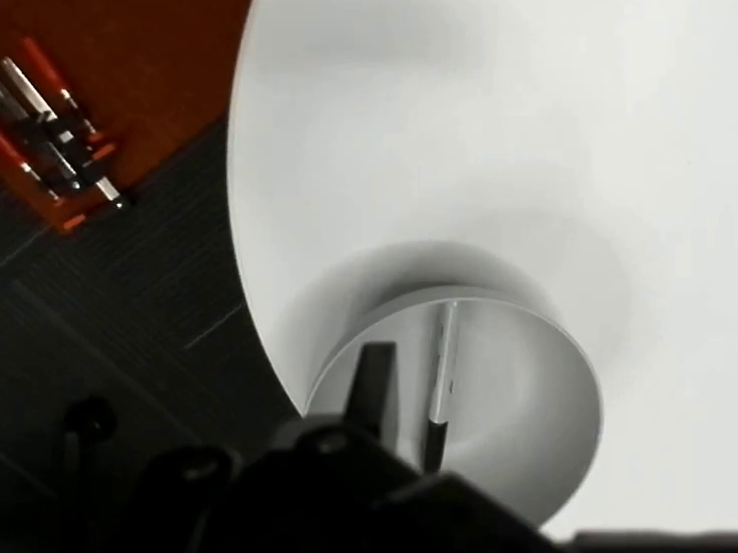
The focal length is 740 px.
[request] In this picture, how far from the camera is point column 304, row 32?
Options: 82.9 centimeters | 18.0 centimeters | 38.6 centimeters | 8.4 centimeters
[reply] 38.6 centimeters
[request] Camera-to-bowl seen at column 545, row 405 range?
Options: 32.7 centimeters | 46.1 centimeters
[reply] 46.1 centimeters
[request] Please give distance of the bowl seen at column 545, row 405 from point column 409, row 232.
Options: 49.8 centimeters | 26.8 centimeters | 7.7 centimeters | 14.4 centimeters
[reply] 14.4 centimeters
